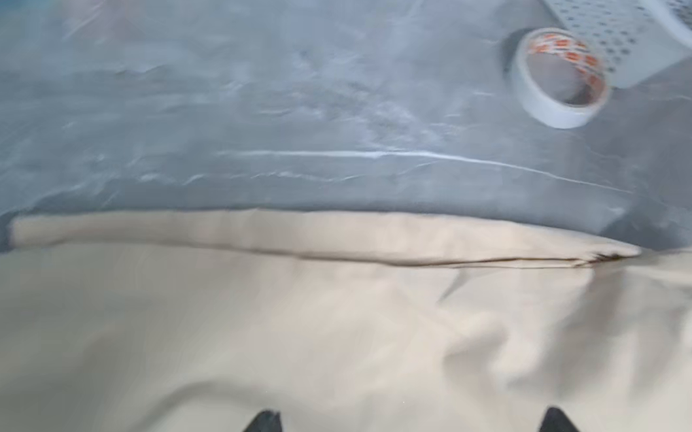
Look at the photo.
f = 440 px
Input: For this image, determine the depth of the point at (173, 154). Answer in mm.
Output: approximately 330 mm
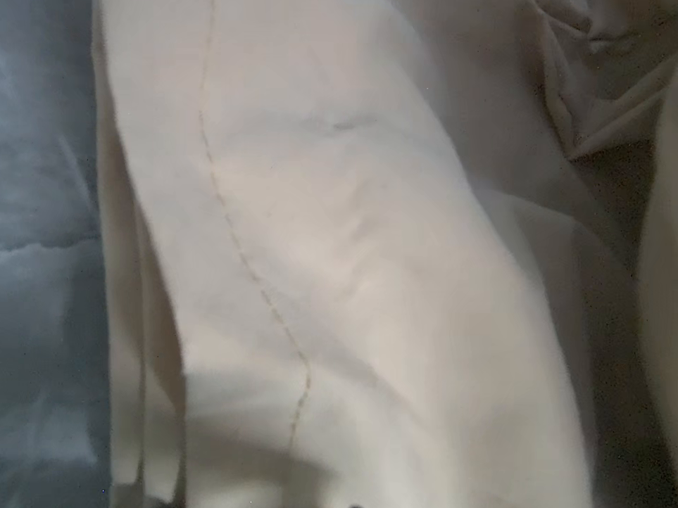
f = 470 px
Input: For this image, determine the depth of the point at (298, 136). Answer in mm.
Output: approximately 112 mm
